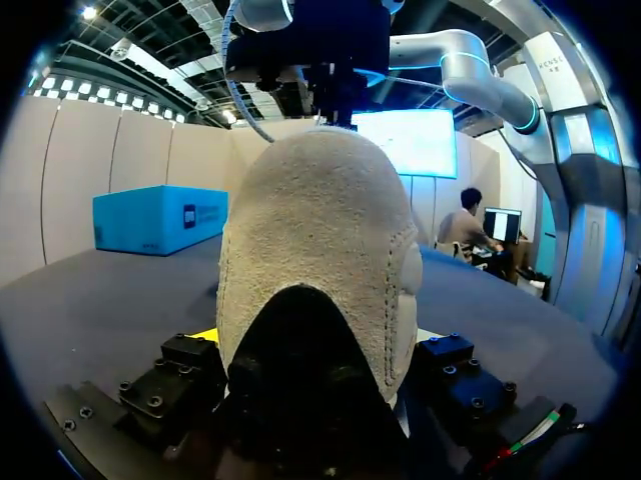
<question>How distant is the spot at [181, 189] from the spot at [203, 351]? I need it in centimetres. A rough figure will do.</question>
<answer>about 44 cm</answer>
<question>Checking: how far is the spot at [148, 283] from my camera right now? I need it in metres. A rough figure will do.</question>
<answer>about 0.21 m</answer>
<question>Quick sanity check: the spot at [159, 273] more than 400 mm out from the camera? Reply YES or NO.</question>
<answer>NO</answer>
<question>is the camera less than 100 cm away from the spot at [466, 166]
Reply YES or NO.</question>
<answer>NO</answer>
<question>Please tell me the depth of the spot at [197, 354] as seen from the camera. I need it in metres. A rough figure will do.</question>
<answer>about 0.06 m</answer>
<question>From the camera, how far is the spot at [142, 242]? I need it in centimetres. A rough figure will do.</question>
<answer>about 33 cm</answer>
